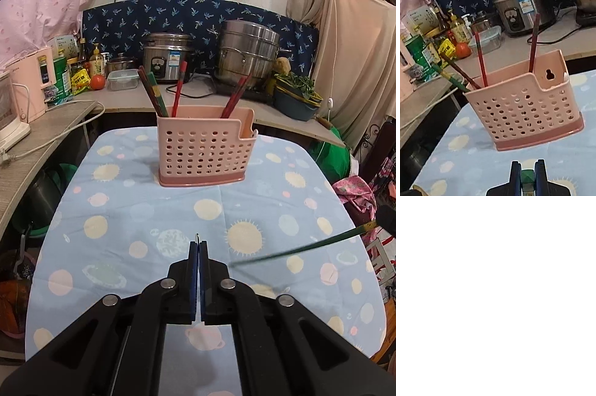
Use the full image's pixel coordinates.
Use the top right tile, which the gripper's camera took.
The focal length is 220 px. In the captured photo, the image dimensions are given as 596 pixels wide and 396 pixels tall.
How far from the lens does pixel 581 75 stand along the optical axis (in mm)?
564

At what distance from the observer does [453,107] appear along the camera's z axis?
0.90 metres

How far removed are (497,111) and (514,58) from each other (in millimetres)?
418

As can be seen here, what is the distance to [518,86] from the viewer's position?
37.2cm

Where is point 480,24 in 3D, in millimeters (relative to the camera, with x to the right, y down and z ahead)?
(-101, -390, 1150)

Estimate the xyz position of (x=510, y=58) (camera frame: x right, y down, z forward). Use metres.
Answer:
(0.043, -0.144, 0.804)

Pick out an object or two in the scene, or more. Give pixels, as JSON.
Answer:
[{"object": "green chopstick", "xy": [528, 189]}]

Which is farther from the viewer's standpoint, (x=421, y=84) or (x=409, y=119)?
(x=421, y=84)

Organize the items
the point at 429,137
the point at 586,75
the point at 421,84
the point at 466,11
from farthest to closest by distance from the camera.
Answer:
the point at 466,11
the point at 421,84
the point at 429,137
the point at 586,75

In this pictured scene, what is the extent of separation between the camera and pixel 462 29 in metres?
1.18

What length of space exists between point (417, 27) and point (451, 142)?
742 millimetres

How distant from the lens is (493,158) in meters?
0.45

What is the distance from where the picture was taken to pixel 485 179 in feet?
1.34

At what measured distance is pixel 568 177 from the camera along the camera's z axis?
1.066ft

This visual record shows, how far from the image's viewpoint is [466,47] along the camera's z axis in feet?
3.45

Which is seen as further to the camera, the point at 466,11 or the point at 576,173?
the point at 466,11

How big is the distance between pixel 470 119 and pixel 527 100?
0.29 meters

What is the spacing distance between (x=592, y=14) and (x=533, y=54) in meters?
0.51
